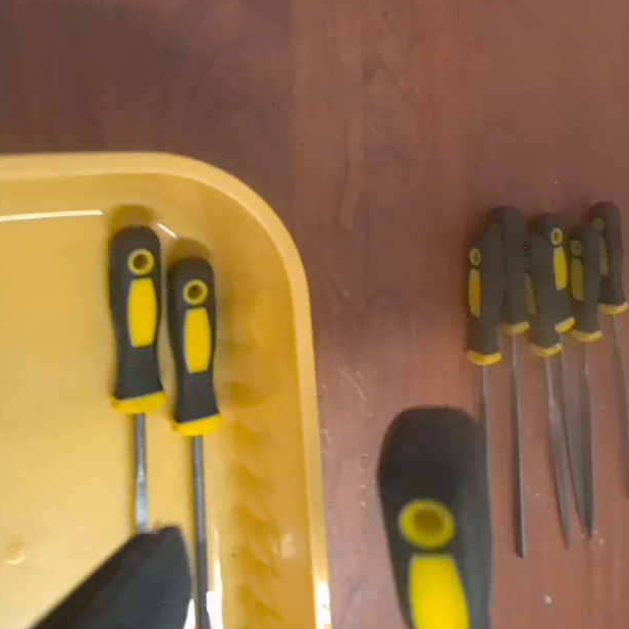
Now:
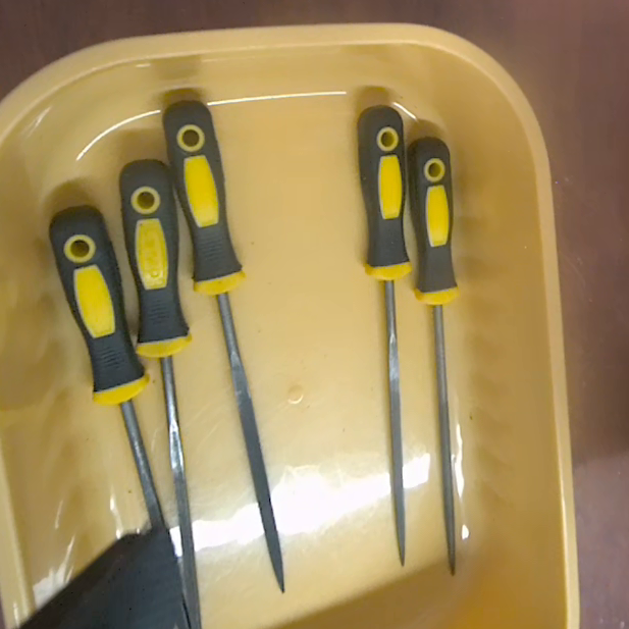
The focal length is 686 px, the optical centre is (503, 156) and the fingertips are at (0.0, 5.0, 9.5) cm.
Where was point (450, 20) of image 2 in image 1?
[216, 142]
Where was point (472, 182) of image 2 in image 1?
[238, 304]
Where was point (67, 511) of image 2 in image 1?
out of view
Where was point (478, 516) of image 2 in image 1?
out of view
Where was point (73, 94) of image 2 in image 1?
out of view
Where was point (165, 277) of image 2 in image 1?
out of view
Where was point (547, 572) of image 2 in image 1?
out of view
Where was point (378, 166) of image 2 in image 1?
[129, 291]
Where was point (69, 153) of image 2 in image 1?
out of view
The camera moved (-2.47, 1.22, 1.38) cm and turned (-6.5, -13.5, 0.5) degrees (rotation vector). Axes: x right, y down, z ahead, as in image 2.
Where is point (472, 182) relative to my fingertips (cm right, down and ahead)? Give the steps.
Match in image 1: (238, 304)
Lens distortion: small
With the camera's turn undone = (238, 304) rotated by (6.5, 13.5, -0.5) degrees = (415, 219)
Disparity in x = 415 - 472 = -57 px
Pixels from centre = 415 - 503 = -88 px
Depth = (focal length * move right - pixels from centre * move ahead) / disparity = (686 * (-2.47) - (-88) * 1.38) / (-57) = (-1694.42 - (-121.44)) / (-57) = -1572.98 / (-57) = 27.6 cm
Right of the camera = (x - centre x) * depth / focal length = (472 - 503) * 27.6 / 686 = -1.2 cm
Down from the camera = (y - centre y) * depth / focal length = (182 - 156) * 27.6 / 686 = 1.0 cm
Offset = (right, down, depth) - fingertips = (-1.2, 1.0, 27.6) - (0.0, 5.0, 9.5) = (-1.2, -4.0, 18.1) cm
Between the fingers? no
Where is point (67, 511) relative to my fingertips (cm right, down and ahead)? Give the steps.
Match in image 1: out of view, so can't triangulate
Depth by eye ~ 21.6 cm
Right of the camera ~ -13.7 cm
Down from the camera ~ 10.5 cm
Offset = (right, down, depth) - fingertips = (-13.7, 10.5, 21.6) - (0.0, 5.0, 9.5) = (-13.7, 5.5, 12.1) cm
Between the fingers? no
